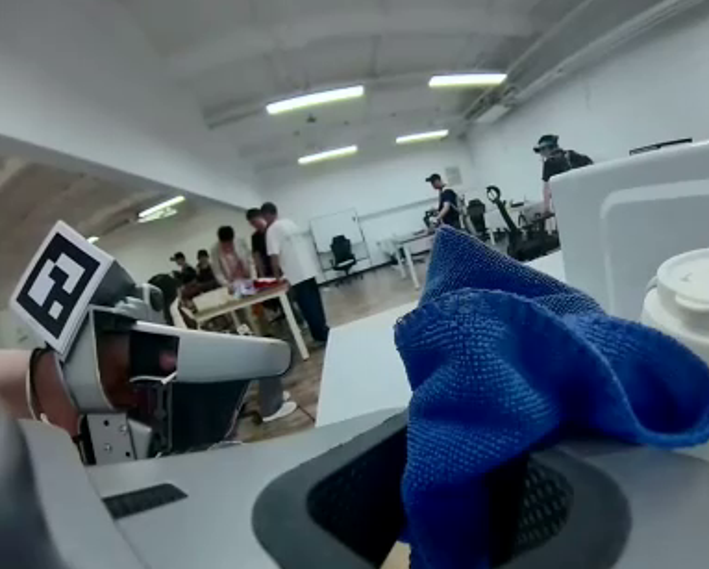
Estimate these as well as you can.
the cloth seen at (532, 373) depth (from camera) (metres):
0.066
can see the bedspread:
No.
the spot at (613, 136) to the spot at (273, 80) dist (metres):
4.526
